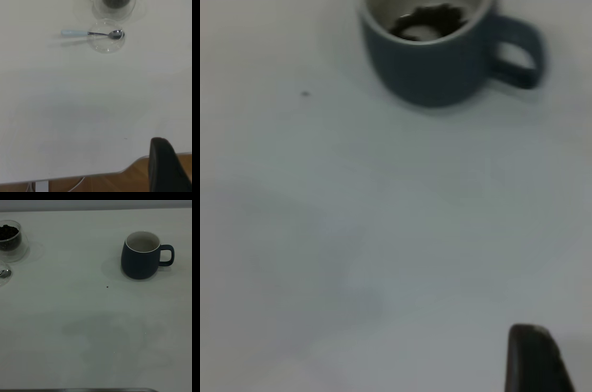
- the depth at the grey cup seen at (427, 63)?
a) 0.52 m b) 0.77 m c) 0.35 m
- c
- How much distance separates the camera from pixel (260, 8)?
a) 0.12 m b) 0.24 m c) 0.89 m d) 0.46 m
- d
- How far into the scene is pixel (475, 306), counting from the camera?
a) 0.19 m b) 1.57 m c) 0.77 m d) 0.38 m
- d
